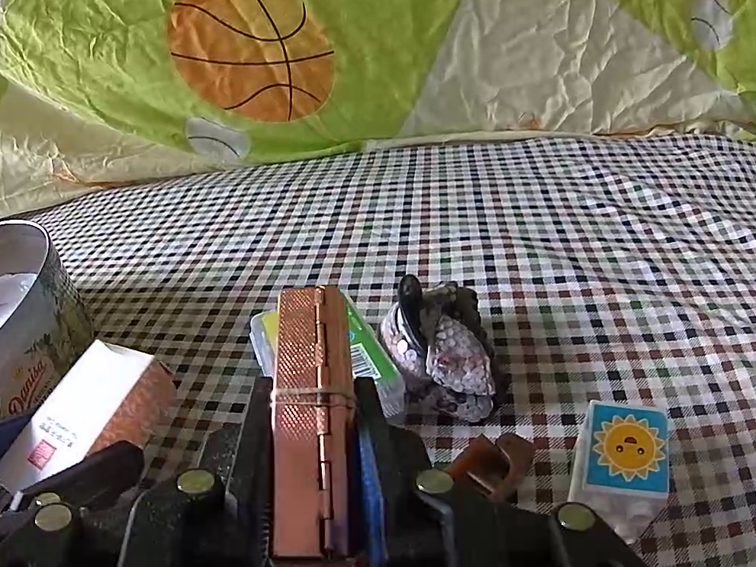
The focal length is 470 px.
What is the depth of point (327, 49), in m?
0.396
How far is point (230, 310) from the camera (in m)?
0.284
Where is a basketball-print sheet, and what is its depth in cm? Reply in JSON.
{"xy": [251, 50], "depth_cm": 40.3}
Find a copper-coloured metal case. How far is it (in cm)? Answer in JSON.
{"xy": [308, 417], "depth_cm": 9.9}
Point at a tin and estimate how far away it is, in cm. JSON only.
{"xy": [30, 355], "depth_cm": 20.2}
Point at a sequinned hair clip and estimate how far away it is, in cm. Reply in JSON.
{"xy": [445, 355], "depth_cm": 17.7}
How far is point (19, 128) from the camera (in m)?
0.484
